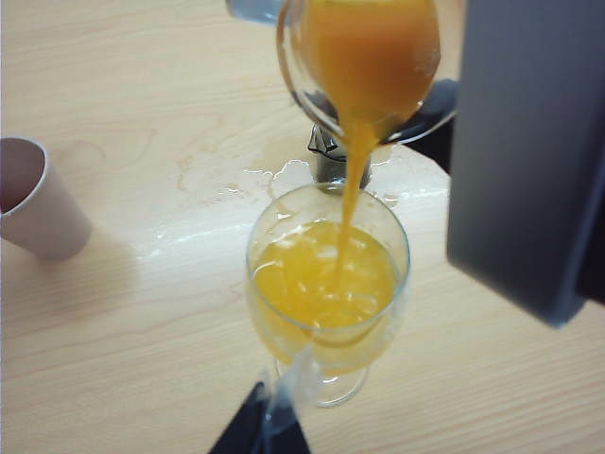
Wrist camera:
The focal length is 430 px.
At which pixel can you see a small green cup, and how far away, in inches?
There isn't a small green cup in this view.
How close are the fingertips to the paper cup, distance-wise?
Close to 11.7 inches.
